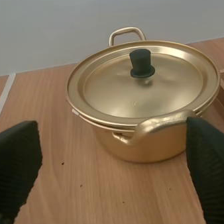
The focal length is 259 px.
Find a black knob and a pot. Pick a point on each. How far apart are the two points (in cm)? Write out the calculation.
Black knob: pixel (141, 63), depth: about 27.7 cm
Pot: pixel (155, 144), depth: about 24.9 cm
Offset across the image: about 8.1 cm
Depth offset = 27.7 - 24.9 = 2.8 cm
Total distance = sqrt(offset across the image^2 + depth offset^2) = sqrt(8.1^2 + 2.8^2) = 8.6 cm
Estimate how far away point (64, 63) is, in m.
0.488
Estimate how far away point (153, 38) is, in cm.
49.7
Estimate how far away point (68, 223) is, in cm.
23.0
